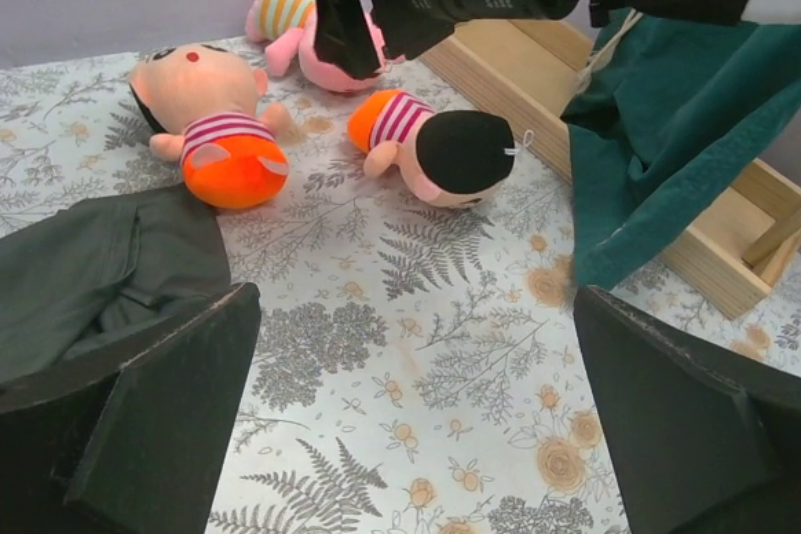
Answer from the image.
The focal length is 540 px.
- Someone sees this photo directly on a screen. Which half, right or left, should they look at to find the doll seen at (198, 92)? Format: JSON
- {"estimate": "left"}
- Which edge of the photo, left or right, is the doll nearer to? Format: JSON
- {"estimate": "left"}
